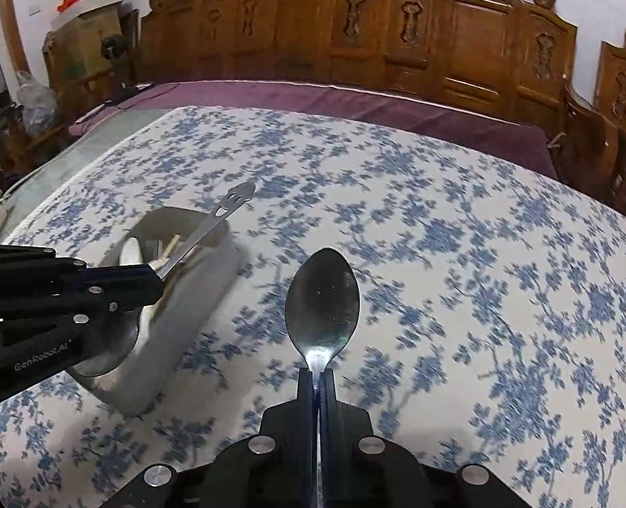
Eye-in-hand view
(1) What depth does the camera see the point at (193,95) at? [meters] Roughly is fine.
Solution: 1.24 meters
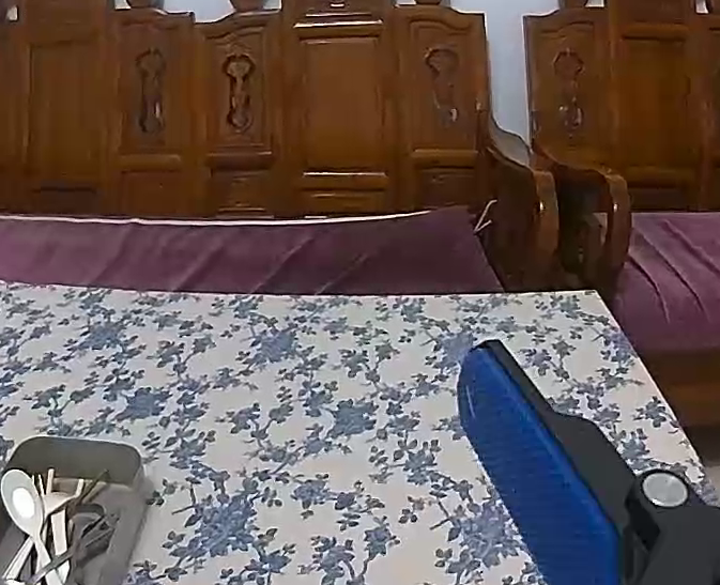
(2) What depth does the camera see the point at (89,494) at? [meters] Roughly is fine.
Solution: 0.57 meters
